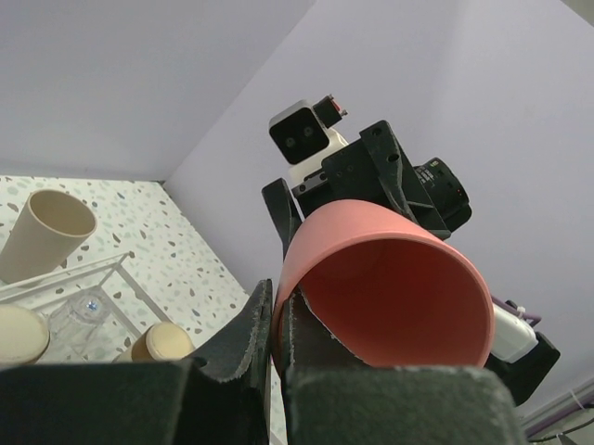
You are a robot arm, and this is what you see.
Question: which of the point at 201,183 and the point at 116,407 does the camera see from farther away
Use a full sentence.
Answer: Comparing the point at 116,407 and the point at 201,183, the more distant object is the point at 201,183.

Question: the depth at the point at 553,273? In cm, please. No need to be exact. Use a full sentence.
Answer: Relative to the camera, the point at 553,273 sits at a depth of 75 cm.

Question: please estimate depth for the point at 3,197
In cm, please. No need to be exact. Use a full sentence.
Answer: The distance from the camera to the point at 3,197 comes out to 59 cm.

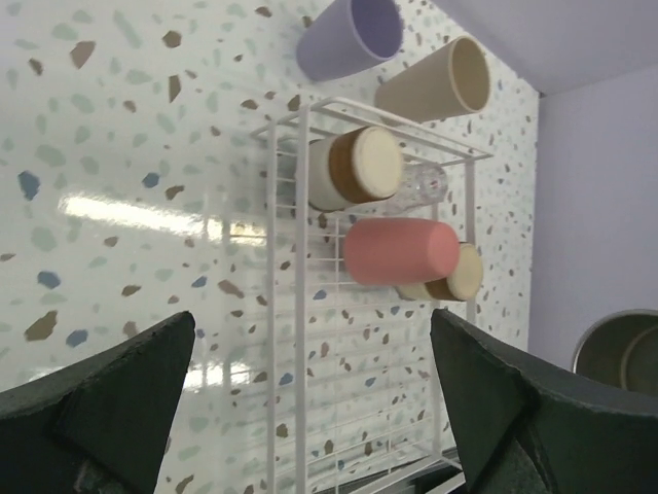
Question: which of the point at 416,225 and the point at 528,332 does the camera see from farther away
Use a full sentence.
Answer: Comparing the point at 528,332 and the point at 416,225, the more distant object is the point at 528,332.

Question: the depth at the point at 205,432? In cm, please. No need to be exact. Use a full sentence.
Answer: Relative to the camera, the point at 205,432 sits at a depth of 39 cm.

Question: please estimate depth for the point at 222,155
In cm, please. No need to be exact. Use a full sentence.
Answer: The distance from the camera to the point at 222,155 comes out to 40 cm.

